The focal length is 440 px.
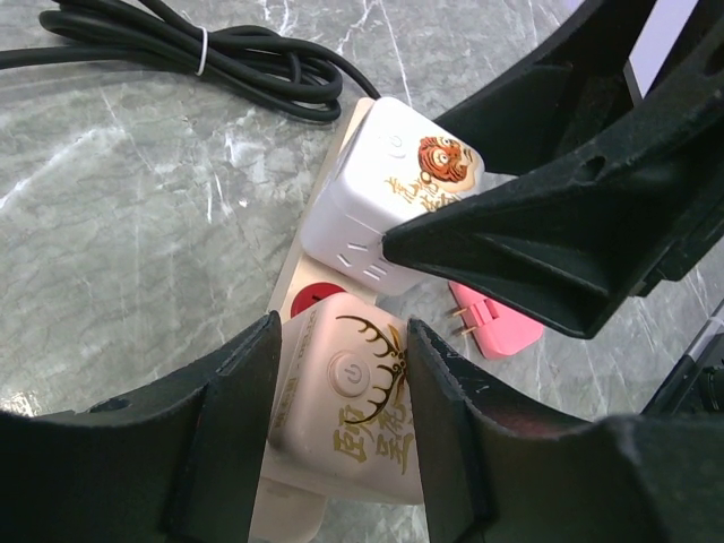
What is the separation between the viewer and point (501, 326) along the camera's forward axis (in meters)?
0.287

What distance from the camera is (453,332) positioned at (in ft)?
0.938

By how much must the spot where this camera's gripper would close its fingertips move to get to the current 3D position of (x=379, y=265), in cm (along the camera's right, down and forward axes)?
(1.4, -2.1, 3.4)

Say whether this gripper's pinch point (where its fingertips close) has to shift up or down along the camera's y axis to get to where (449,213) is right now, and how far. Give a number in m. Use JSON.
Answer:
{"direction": "up", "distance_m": 0.038}

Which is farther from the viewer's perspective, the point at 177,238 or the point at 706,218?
the point at 177,238

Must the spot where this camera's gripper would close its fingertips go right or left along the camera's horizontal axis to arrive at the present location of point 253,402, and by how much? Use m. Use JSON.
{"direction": "left", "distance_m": 0.021}

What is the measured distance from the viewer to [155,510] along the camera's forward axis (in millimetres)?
65

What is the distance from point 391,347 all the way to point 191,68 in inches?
7.99

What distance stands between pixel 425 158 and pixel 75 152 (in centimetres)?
16.7

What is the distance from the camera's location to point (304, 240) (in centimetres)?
18.8

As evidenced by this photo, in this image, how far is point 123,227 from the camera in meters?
0.208

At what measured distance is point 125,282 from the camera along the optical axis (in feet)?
0.655

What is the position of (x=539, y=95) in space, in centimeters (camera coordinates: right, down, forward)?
(7.2, -7.2, 17.7)

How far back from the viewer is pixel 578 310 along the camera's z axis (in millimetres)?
153

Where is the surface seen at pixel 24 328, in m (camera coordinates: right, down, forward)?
(-0.134, 0.022, 0.175)

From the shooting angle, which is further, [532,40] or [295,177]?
[532,40]

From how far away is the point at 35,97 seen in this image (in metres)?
0.210

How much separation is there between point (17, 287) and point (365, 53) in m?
0.287

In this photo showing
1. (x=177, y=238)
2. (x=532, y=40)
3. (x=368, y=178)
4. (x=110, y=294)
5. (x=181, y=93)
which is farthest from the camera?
(x=532, y=40)

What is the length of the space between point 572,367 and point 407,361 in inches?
9.46

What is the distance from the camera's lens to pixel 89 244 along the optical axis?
7.80 inches

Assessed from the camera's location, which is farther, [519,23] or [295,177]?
[519,23]

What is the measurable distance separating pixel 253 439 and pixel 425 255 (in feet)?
0.279

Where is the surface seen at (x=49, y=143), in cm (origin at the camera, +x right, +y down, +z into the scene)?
(-14.6, -6.2, 20.6)

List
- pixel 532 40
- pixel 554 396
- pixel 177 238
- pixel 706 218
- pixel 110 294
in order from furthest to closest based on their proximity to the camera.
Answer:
pixel 532 40 → pixel 554 396 → pixel 177 238 → pixel 110 294 → pixel 706 218

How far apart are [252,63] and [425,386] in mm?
244

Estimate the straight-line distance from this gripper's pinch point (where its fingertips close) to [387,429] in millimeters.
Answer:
36
